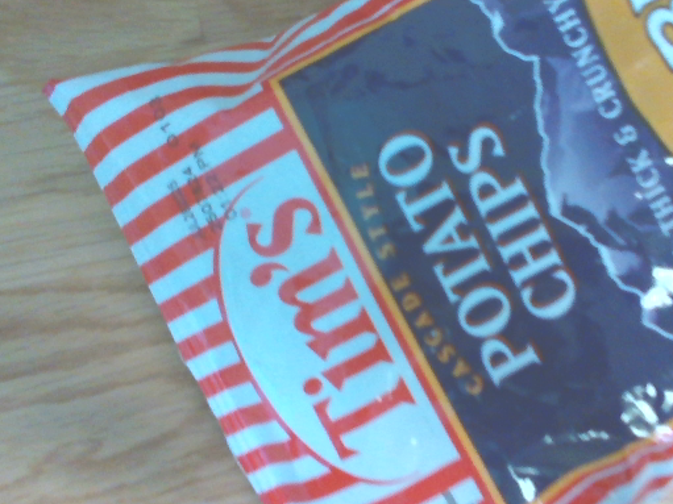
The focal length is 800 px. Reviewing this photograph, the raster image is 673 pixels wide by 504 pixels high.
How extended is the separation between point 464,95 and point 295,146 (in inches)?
1.44

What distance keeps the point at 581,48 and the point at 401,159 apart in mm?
43

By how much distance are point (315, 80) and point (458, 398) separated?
0.239ft

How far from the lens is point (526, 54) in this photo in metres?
0.16

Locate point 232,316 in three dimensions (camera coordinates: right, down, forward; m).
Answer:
(-0.022, 0.014, 0.172)

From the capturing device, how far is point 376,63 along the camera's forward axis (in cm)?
16.8

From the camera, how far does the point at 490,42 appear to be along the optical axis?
165 mm

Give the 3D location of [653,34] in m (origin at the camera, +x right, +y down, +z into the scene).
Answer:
(0.064, -0.044, 0.161)

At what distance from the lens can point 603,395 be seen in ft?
0.53

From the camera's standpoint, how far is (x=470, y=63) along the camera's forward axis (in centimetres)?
16.5

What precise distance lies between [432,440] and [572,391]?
0.03 metres

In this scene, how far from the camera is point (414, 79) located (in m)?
0.17

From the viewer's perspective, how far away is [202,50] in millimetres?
201

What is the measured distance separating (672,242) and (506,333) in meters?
0.04

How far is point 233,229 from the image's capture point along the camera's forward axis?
0.560 ft

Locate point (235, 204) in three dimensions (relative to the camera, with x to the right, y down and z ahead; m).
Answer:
(-0.022, -0.010, 0.170)

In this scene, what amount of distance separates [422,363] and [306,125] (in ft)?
0.18

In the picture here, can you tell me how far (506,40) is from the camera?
0.538 ft
